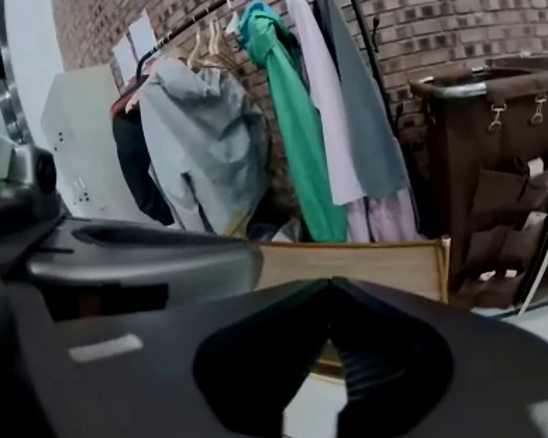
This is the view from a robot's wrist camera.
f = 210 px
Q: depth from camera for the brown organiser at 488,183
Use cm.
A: 31.0 cm or so.
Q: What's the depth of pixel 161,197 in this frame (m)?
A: That's 0.977 m.
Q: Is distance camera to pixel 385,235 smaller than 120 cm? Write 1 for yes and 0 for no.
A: 1
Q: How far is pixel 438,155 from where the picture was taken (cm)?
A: Roughly 41.9 cm.
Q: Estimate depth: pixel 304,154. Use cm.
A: The camera is 54.5 cm from pixel 304,154.
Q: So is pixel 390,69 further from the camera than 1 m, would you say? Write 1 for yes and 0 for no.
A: 0
